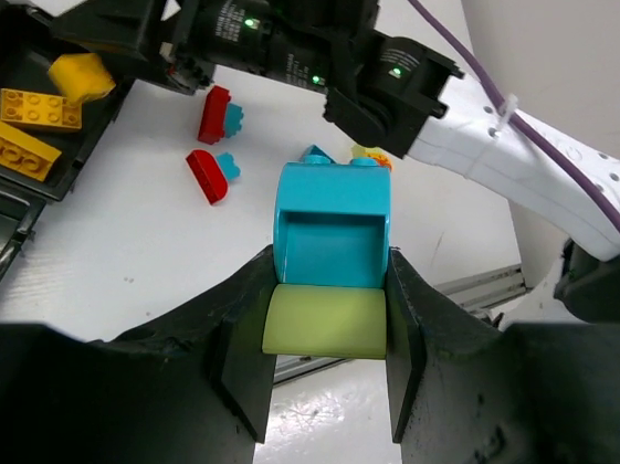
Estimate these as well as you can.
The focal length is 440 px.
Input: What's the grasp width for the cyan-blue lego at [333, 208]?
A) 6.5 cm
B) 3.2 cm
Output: B
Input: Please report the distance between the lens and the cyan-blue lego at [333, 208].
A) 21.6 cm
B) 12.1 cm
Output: B
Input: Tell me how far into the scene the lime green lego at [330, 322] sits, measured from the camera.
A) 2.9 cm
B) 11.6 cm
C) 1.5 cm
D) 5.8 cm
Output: B
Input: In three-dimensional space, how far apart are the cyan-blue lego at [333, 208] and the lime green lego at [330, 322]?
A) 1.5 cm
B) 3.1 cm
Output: B
